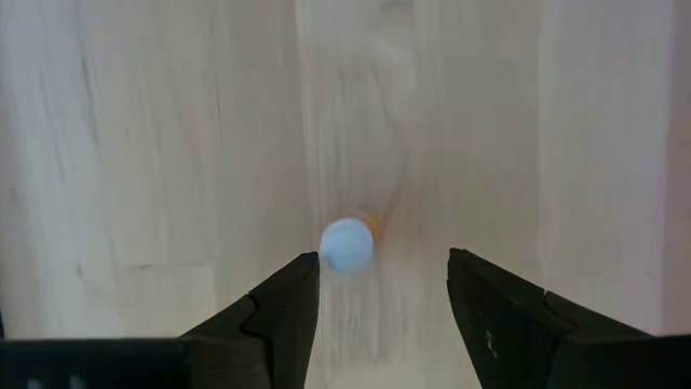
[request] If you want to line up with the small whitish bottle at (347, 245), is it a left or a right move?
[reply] Left.
